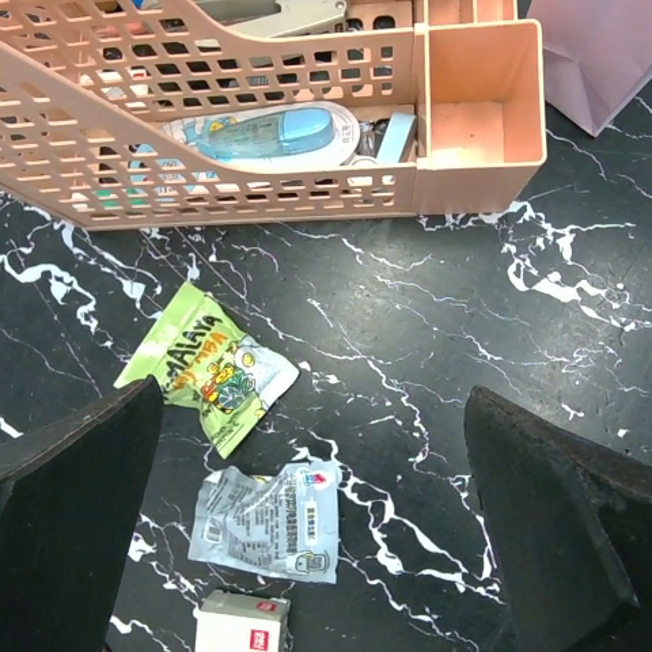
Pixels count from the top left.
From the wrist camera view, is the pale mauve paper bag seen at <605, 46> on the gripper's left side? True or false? False
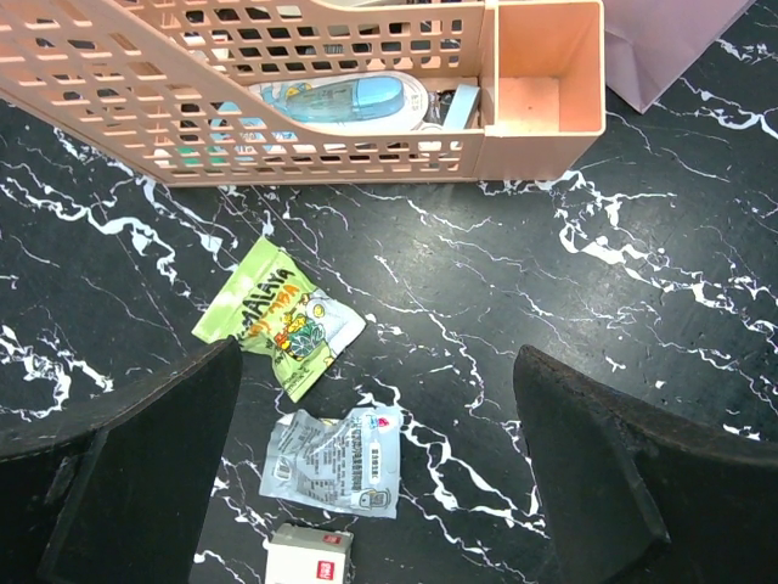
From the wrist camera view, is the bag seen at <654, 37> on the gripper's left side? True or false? False
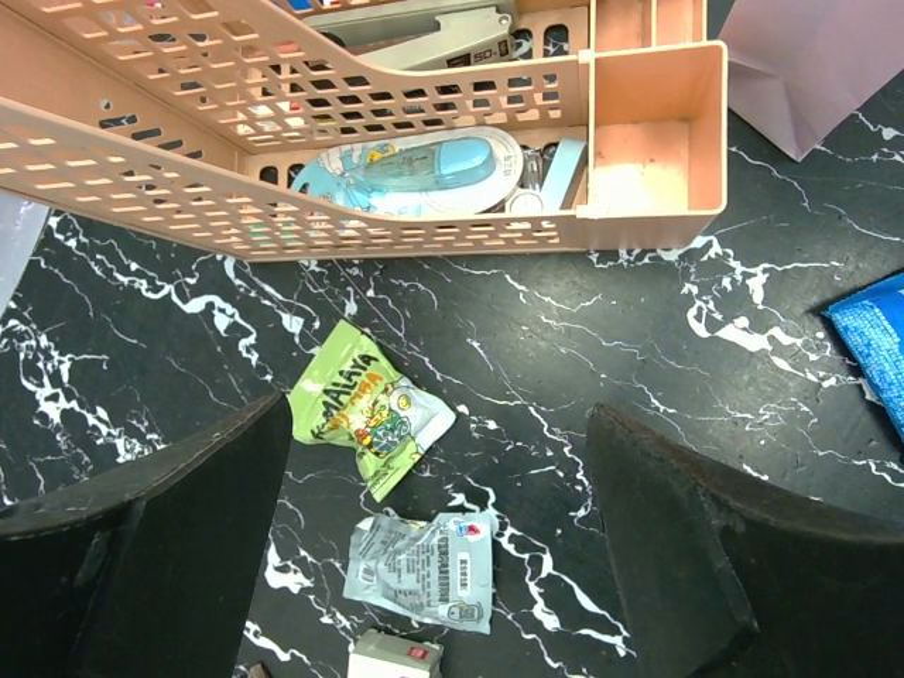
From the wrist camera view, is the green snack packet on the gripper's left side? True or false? True
